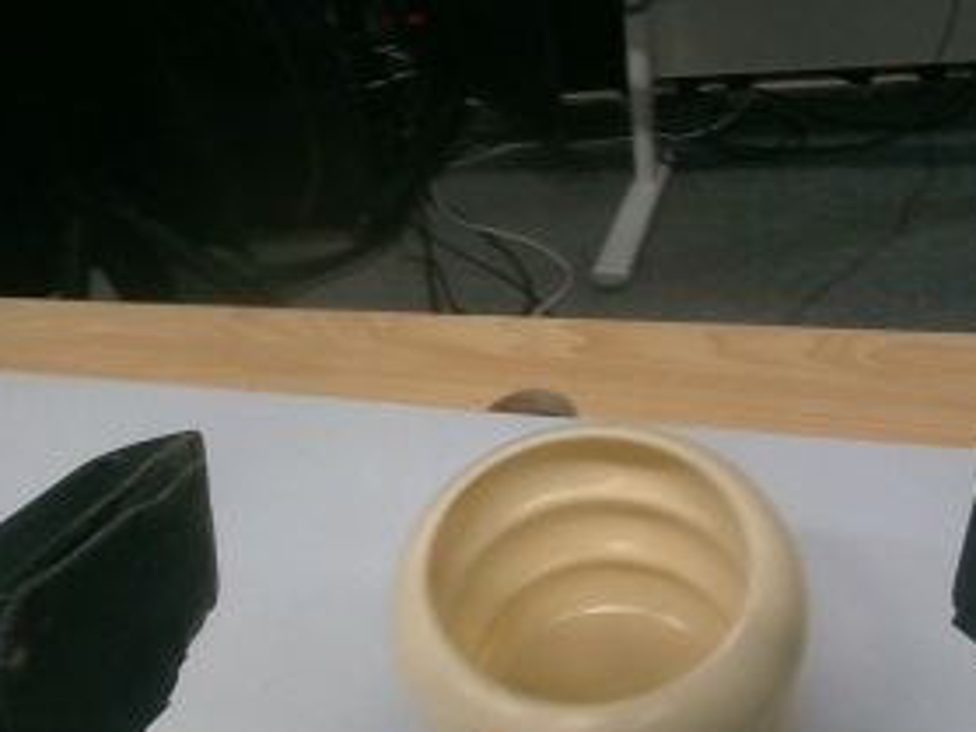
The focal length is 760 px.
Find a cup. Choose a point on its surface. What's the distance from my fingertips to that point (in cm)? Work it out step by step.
Where the fingertips would meet: at (566, 464), depth ~ 11.2 cm
Cup: at (603, 590), depth ~ 22.1 cm
Forward = object depth - fingertip depth = 22.1 - 11.2 = 10.9 cm
Right of the fingertips ~ 1.9 cm
Down from the fingertips ~ 4.3 cm
Straight-line distance = sqrt(forward**2 + right**2 + down**2) = sqrt(10.9**2 + 1.9**2 + 4.3**2) = 11.9 cm
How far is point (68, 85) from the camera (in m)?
1.394
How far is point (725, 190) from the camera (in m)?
1.647
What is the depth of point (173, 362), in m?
0.489
